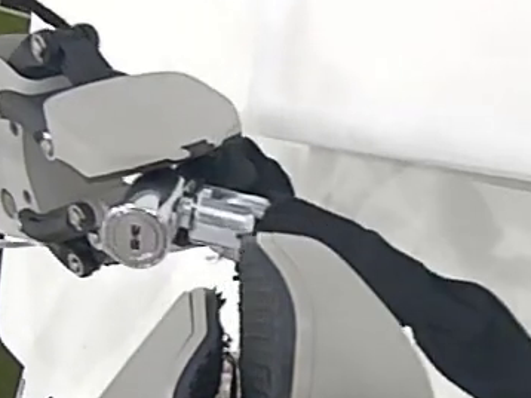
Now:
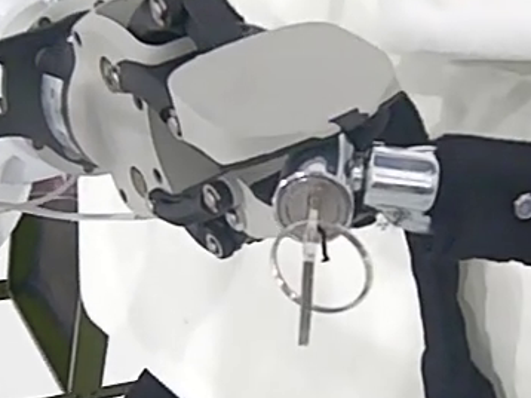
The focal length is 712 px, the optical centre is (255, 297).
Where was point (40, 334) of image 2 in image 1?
out of view
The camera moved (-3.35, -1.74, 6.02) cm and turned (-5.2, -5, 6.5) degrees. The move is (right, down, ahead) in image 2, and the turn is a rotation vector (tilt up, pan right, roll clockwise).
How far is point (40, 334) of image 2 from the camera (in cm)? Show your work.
Same point in image 1: out of view, so can't triangulate
Depth by eye ≈ 122.7 cm
